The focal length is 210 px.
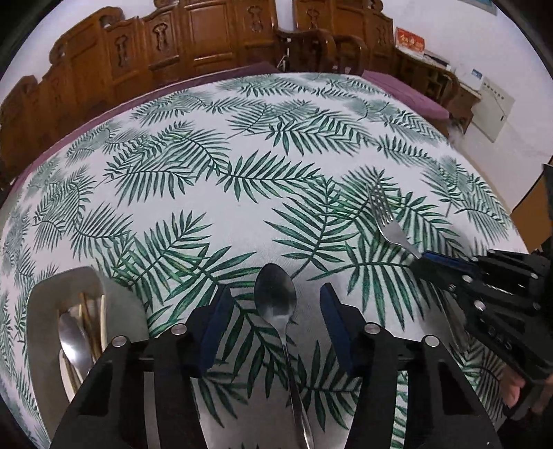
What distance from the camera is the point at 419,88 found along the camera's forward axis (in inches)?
32.15

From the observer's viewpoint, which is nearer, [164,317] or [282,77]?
[164,317]

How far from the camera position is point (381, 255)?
6.59 inches

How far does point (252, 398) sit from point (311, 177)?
0.675ft

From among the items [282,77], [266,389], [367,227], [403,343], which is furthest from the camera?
[282,77]

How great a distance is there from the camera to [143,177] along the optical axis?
22.1cm

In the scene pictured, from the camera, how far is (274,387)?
11.5cm

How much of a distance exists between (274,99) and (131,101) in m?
0.90

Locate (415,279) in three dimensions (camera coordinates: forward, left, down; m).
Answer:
(0.155, -0.123, 0.039)

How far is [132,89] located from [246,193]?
1114mm

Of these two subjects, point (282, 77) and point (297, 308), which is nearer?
point (297, 308)

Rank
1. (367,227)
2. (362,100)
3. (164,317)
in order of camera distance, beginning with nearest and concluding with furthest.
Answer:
1. (164,317)
2. (367,227)
3. (362,100)

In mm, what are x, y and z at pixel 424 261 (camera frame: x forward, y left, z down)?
(135, -115, 21)

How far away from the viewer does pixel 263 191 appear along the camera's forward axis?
0.20 metres

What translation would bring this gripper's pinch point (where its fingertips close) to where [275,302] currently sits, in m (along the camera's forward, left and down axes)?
(0.007, 0.000, 0.010)

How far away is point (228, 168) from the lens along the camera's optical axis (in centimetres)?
22.4

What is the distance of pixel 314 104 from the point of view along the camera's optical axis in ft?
1.05

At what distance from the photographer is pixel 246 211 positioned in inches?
7.49

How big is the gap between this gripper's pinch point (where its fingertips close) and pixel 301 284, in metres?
0.03

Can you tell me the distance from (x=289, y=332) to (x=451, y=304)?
15.3 cm

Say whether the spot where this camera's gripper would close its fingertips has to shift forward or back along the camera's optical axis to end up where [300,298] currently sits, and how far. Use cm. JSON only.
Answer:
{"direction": "forward", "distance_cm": 1.9}

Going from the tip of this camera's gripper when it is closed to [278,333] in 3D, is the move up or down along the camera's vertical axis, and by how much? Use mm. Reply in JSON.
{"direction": "down", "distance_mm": 33}

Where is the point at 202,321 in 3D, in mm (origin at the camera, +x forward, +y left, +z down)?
(82, 32, 37)

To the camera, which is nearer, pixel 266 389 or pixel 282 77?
pixel 266 389

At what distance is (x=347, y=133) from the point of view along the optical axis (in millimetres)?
269

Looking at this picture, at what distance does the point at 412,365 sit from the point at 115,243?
0.25m
